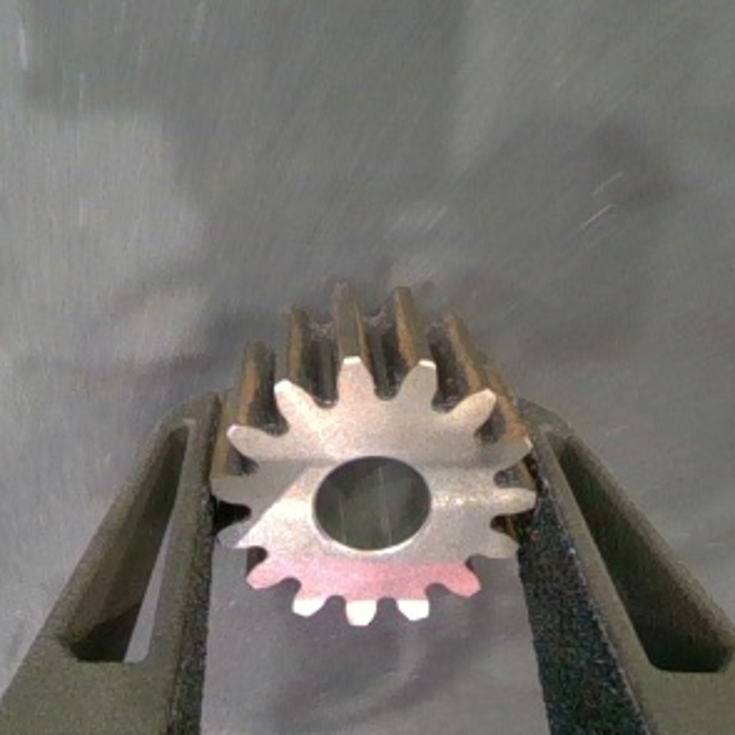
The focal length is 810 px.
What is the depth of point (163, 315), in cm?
13.5
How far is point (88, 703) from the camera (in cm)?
7.2
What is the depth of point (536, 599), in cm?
10.4
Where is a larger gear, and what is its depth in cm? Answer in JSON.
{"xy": [372, 449], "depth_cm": 10.3}
